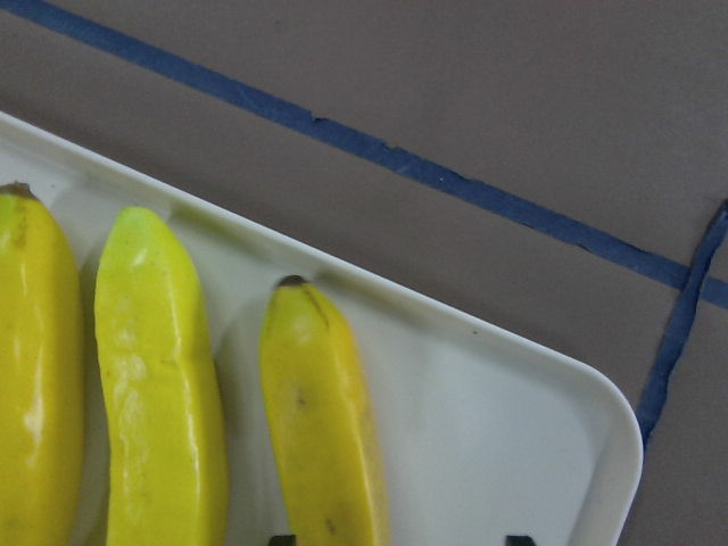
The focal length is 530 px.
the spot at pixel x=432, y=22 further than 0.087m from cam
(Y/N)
Y.
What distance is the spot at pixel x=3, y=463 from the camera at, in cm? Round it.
16
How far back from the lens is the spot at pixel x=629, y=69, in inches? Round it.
8
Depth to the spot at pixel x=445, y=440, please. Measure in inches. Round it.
8
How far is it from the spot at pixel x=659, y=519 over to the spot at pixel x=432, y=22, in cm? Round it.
21
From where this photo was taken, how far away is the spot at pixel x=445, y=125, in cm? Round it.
21
